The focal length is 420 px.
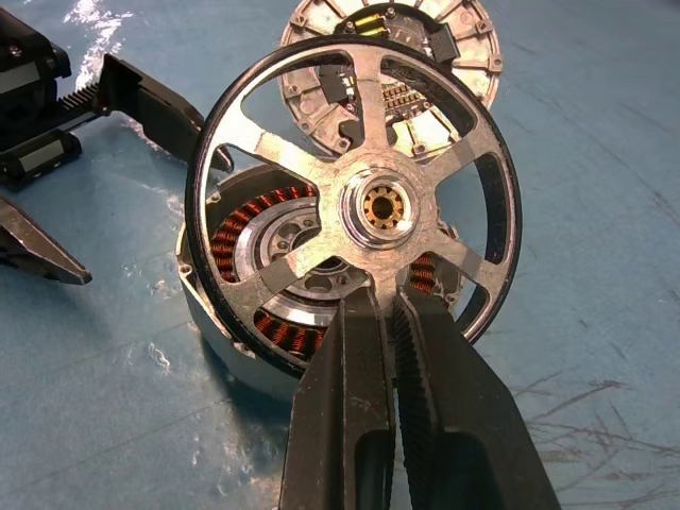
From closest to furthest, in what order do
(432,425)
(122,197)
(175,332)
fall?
1. (432,425)
2. (175,332)
3. (122,197)

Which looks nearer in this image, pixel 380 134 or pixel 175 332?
pixel 380 134

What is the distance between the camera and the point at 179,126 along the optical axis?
0.193 meters

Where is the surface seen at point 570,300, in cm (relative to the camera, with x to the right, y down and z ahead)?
(10.3, 1.9, 18.2)

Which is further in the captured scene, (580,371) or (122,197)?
(122,197)

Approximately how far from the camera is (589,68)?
0.310m

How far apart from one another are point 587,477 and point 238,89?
0.162 metres

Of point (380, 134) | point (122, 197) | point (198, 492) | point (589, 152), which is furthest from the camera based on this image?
point (589, 152)

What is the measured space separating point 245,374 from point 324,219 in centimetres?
7.1

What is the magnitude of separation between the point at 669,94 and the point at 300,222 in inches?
12.06

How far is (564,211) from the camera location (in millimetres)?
214

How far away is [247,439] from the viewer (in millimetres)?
141

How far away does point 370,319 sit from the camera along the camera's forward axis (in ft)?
0.263

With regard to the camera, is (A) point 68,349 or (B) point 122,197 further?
(B) point 122,197

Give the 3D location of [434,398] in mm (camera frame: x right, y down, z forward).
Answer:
(15, 21, 63)

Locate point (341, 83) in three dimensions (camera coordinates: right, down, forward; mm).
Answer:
(3, -76, 183)

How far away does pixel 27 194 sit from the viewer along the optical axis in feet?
0.645

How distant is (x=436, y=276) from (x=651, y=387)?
0.115 m

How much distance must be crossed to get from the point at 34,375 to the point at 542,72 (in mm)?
347

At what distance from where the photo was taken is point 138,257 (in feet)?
0.591

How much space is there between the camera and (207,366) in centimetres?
15.4

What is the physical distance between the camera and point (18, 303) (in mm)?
164

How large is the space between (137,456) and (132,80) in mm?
168
